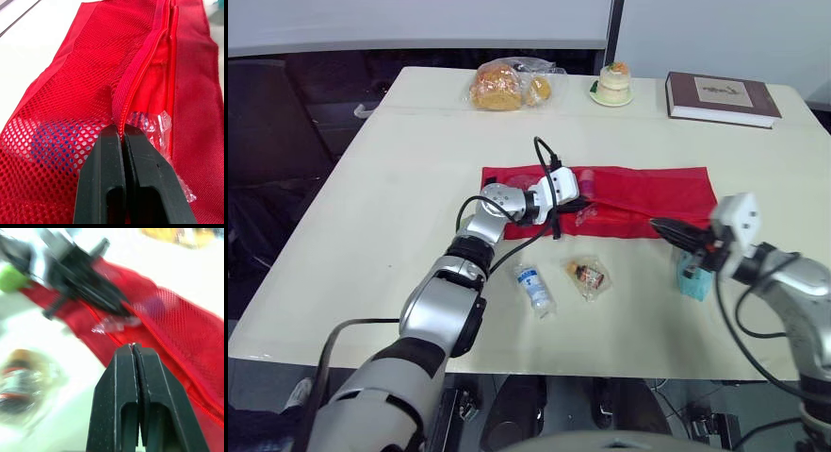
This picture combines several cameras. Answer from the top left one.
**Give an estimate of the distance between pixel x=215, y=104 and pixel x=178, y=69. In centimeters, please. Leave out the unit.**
4.2

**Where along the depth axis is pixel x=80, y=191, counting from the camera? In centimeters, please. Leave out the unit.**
5.7

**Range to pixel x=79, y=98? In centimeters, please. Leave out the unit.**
13.3

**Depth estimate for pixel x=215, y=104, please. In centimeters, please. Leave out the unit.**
12.1

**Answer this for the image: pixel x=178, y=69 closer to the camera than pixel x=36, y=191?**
nope

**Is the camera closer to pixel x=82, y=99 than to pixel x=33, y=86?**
yep

